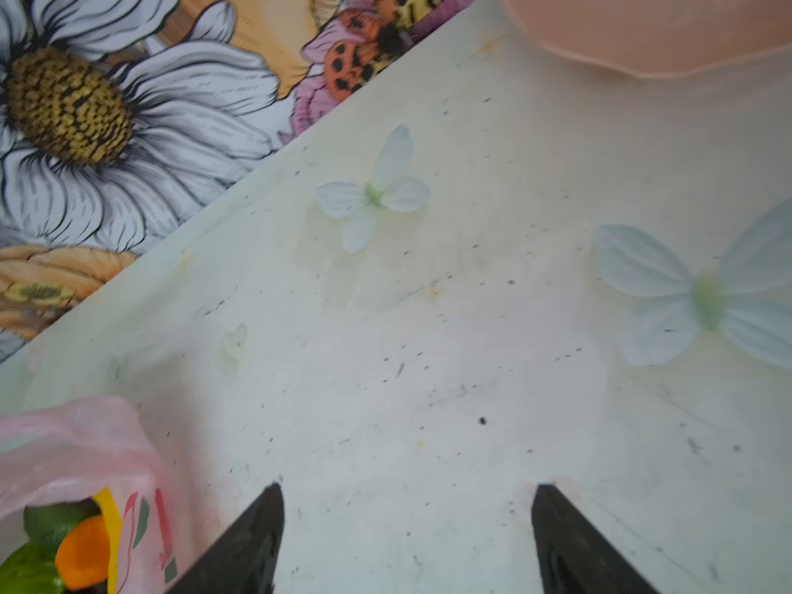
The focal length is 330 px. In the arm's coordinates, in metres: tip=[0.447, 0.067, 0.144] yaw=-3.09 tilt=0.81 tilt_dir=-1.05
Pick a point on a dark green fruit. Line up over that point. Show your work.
Dark green fruit: pixel (50, 522)
Going straight down, the gripper lands at: (495, 446)
Gap right in the image ≈ -0.420 m
Gap up in the image ≈ -0.077 m
Image right, in the arm's axes = (cos(yaw), sin(yaw)) = (cos(-3.09), sin(-3.09)) = (-0.999, -0.052)
Image up, in the arm's axes = (-sin(yaw), cos(yaw)) = (0.052, -0.999)
Move = gap right × image right + gap up × image up = -0.420 × (-0.999, -0.052) + (-0.077) × (0.052, -0.999) = (0.416, 0.099) m
New position = tip + move = (0.447, 0.067) + (0.416, 0.099) = (0.863, 0.166) m
Distance to move = √(0.416² + 0.099²) = 0.428 m
Lined up already (within 0.02 m)? 0.428 ≥ 0.02, so no
